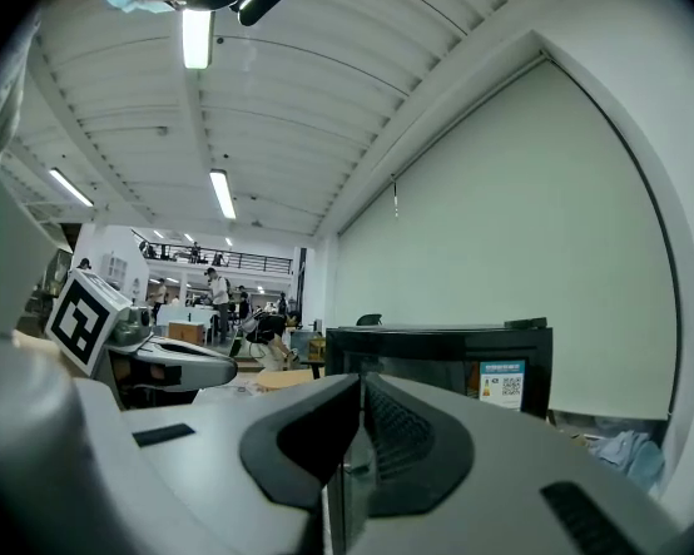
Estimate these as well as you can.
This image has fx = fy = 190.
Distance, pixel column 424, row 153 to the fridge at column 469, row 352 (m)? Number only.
1.86
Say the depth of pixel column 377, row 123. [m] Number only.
1.60
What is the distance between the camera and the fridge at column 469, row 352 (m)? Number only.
0.23
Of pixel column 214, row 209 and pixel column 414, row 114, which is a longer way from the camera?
pixel column 214, row 209
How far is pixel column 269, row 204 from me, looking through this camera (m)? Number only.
3.13
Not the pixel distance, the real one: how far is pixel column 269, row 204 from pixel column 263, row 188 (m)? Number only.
0.45
